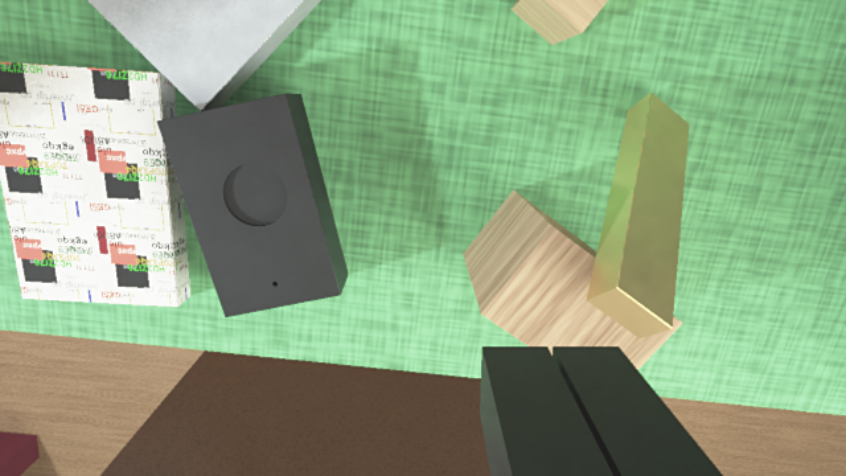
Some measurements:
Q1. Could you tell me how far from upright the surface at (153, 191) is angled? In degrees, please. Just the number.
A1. 90

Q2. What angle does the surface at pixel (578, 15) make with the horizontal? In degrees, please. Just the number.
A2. 0

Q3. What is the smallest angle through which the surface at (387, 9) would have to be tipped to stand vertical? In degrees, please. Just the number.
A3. 90

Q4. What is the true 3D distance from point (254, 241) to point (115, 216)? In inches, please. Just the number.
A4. 5.0

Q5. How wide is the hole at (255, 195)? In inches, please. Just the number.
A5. 2.0

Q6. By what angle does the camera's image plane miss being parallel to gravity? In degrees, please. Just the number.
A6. 74

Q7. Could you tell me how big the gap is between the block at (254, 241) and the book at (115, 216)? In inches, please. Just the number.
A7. 0.3

